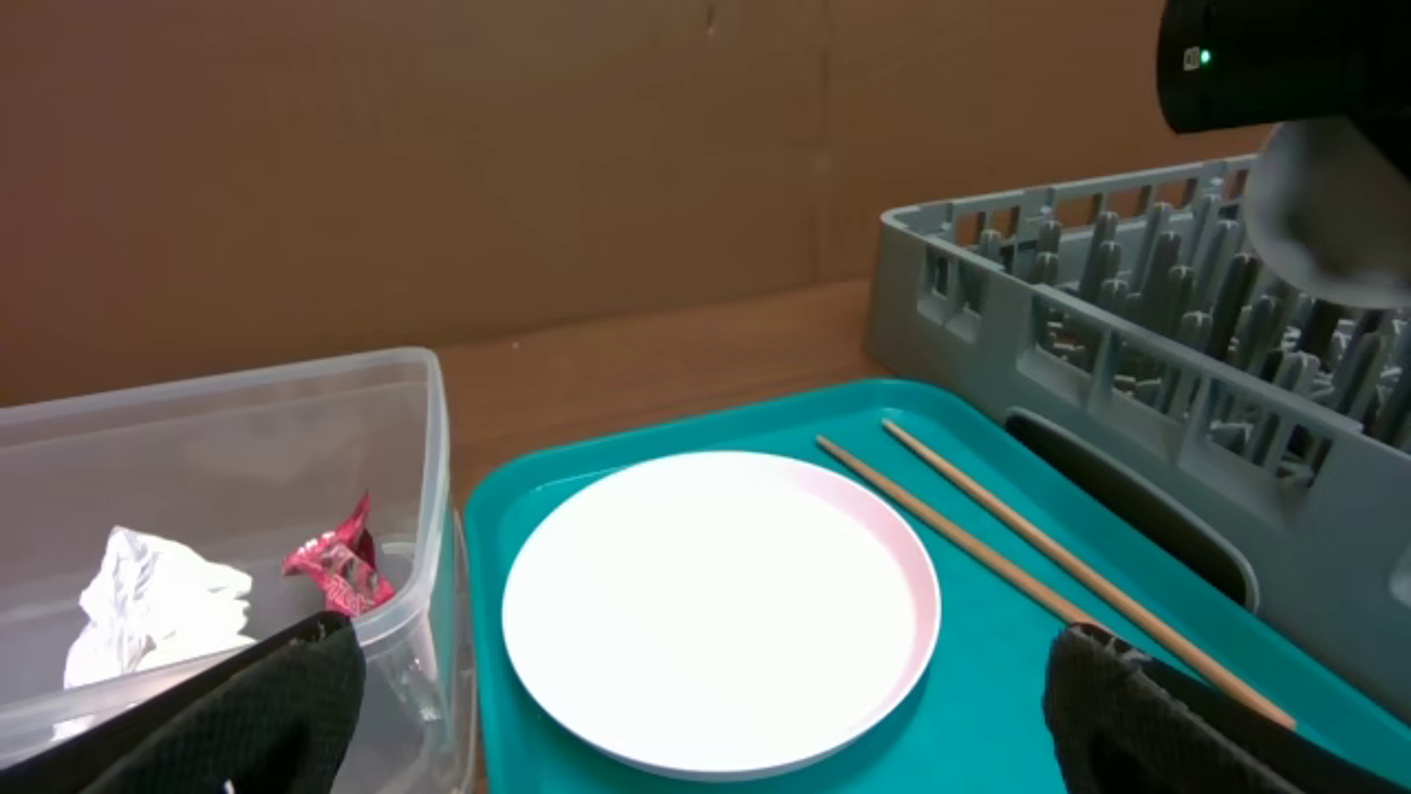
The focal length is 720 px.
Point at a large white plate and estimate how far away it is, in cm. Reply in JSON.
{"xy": [722, 594], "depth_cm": 32.4}
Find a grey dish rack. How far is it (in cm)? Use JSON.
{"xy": [1251, 444], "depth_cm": 29.4}
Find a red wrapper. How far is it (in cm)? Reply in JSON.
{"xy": [336, 559], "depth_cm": 29.1}
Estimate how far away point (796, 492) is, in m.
0.372
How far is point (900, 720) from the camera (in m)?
0.269
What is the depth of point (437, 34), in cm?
48.8
